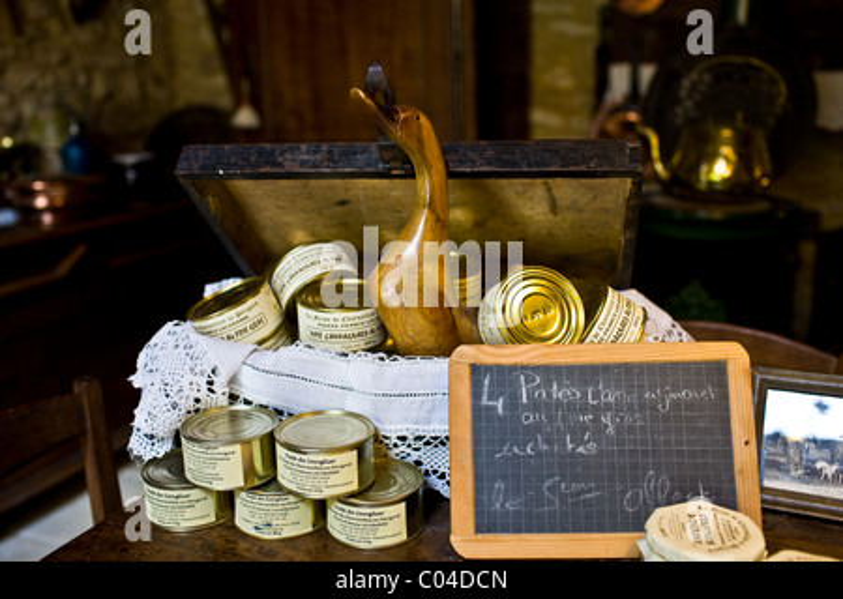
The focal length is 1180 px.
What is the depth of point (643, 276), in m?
2.143
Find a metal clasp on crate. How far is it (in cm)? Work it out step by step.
Position in the image: (384, 102)
Endpoints: (373, 62), (396, 169)
Span in the image = √((396 − 373)² + (169 − 62)²) = 109 px
Real span ≈ 9.2 cm
Distance = focal length × real span / span in the image = 1180 × 9.2 / 109 = 99.6 cm
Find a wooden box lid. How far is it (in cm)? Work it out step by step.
Position in the image: (379, 193)
Endpoints: (184, 186), (637, 204)
Span in the image = √((637 − 184)² + (204 − 186)²) = 453 px
Real span ≈ 44.3 cm
Distance = focal length × real span / span in the image = 1180 × 44.3 / 453 = 115.4 cm
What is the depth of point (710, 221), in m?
1.879
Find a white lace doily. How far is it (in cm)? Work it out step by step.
Position in the image: (310, 386)
Endpoints: (135, 386), (686, 336)
Span in the image = √((686 − 135)² + (386 − 336)²) = 553 px
Real span ≈ 49.9 cm
Distance = focal length × real span / span in the image = 1180 × 49.9 / 553 = 106.5 cm
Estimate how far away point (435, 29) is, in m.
2.372
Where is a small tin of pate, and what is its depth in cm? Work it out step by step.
Position in the image: (242, 315)
Endpoints: (190, 309), (283, 321)
Span in the image = √((283 − 190)² + (321 − 309)²) = 94 px
Real span ≈ 8.8 cm
Distance = focal length × real span / span in the image = 1180 × 8.8 / 94 = 110.5 cm
